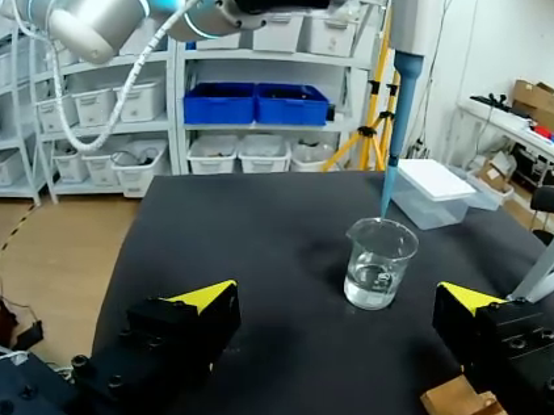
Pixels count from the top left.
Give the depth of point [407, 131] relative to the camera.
about 2.288m
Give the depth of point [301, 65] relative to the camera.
about 1.903m
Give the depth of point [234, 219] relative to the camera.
about 0.404m
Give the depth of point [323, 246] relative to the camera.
about 0.361m
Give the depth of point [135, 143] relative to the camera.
about 1.741m
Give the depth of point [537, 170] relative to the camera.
about 1.961m
